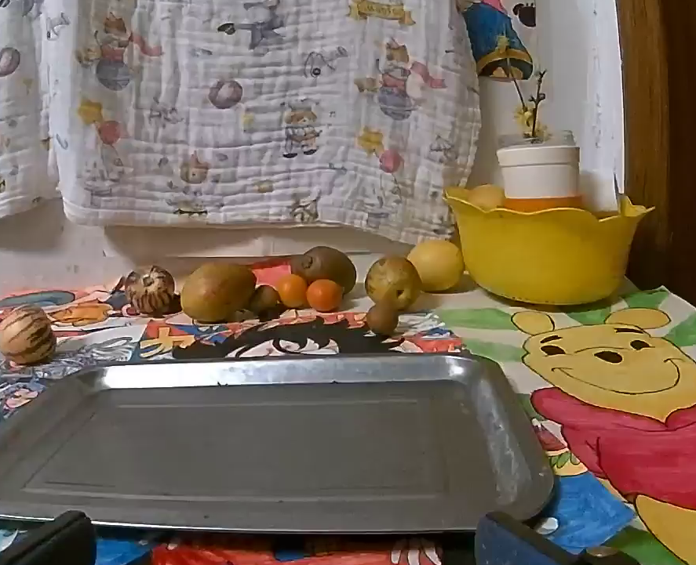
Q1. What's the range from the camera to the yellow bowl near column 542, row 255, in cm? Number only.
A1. 48.7

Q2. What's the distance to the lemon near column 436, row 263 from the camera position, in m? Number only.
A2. 0.577

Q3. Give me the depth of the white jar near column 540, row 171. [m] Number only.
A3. 0.507

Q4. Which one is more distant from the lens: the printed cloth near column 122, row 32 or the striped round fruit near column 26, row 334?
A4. printed cloth

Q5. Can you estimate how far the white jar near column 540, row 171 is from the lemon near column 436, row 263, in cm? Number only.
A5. 13.9

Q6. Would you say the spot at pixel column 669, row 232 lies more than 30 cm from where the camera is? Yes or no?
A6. Yes

